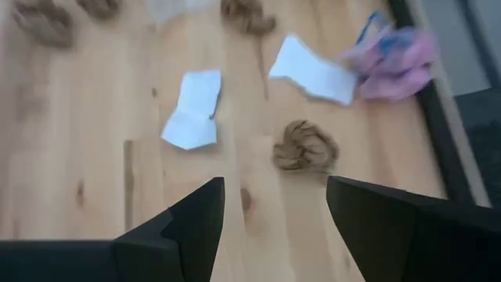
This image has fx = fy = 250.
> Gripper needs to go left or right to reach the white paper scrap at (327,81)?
right
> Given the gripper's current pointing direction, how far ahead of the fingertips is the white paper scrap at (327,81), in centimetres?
23.2
